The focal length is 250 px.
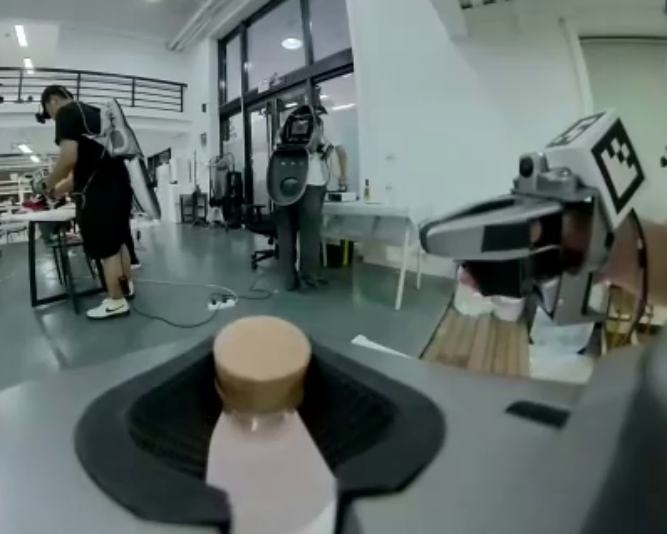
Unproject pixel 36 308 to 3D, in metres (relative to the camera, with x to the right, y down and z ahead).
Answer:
(-2.283, 0.510, 1.173)

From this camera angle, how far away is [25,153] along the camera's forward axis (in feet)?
8.908

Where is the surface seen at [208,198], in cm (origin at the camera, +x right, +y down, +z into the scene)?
(-271.9, -147.6, 495.5)

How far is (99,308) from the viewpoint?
1341mm

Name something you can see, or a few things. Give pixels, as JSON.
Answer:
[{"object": "pale pink bottle", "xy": [262, 471]}]

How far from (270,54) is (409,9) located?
9.124 ft

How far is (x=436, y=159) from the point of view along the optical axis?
2.617 meters

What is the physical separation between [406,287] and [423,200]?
1009 mm

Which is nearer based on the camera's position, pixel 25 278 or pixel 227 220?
pixel 25 278

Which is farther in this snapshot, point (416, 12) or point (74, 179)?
point (416, 12)

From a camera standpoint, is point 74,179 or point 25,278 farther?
point 25,278

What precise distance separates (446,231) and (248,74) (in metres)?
5.636

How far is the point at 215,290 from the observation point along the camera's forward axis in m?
2.126

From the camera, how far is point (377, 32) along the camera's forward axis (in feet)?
7.708

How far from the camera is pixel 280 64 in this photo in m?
3.534

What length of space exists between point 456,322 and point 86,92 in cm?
736.4

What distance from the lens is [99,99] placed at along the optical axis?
3.132 metres

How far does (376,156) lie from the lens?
2942 mm
